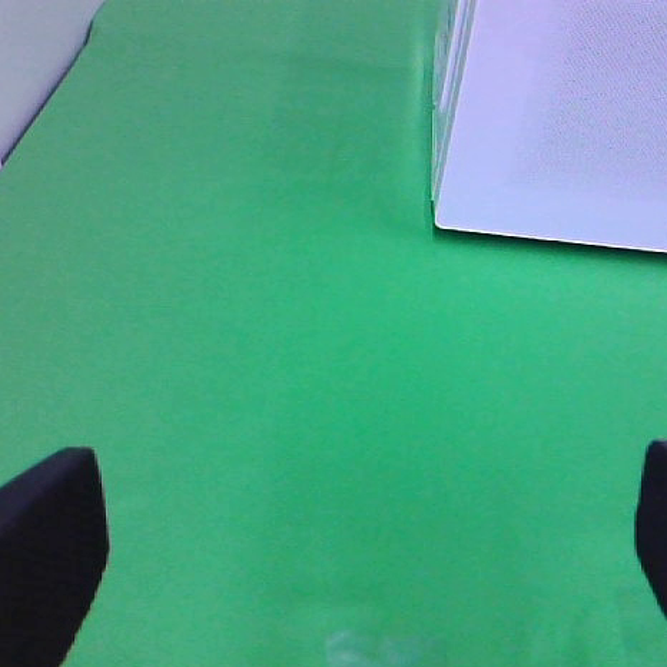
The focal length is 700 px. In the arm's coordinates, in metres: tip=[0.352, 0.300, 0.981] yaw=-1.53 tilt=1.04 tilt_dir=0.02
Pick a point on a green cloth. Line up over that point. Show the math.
Green cloth: pixel (369, 425)
Where the gripper would land: below the image
Offset right in the image: about 0.011 m
Offset up in the image: about 0.169 m
Image right, in the arm's axes = (cos(yaw), sin(yaw)) = (cos(-1.53), sin(-1.53)) = (0.041, -0.999)
Image up, in the arm's axes = (-sin(yaw), cos(yaw)) = (0.999, 0.041)
Move = offset right * image right + offset up * image up = 0.011 * (0.041, -0.999) + 0.169 * (0.999, 0.041) = (0.169, -0.004) m
Target = tip + move = (0.352, 0.300) + (0.169, -0.004) = (0.521, 0.296) m
Length of the move = sqrt(0.169^2 + (-0.004)^2) = 0.169 m
Lined up before moving (within 0.02 m)? 0.169 >= 0.02, so no
